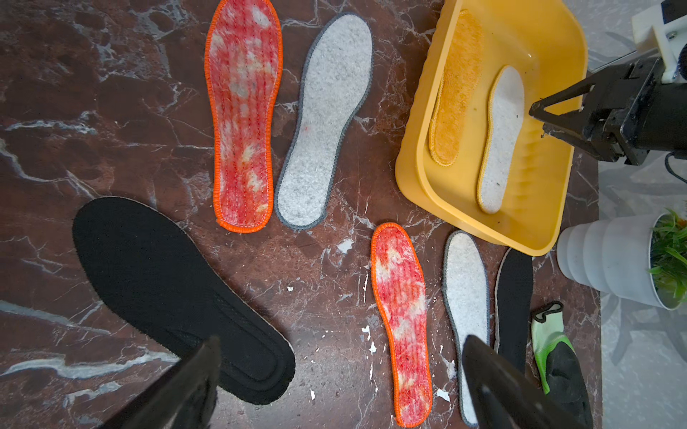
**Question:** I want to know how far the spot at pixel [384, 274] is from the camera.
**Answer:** Around 11.6 in

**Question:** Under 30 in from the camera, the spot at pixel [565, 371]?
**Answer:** Yes

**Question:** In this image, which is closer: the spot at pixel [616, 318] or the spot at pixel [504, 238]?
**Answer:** The spot at pixel [504, 238]

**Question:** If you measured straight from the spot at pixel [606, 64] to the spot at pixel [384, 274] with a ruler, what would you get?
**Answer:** Around 27.0 in

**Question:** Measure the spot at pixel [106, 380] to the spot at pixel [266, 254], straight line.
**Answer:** Around 6.3 in

